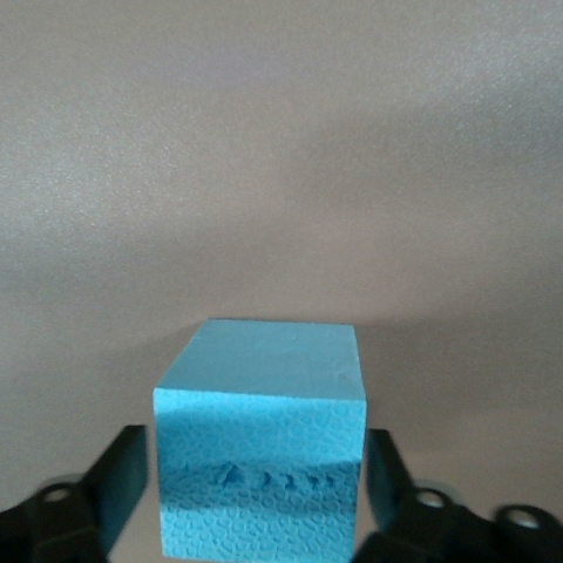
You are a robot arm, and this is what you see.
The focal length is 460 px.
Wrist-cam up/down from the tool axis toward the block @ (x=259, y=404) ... Up.
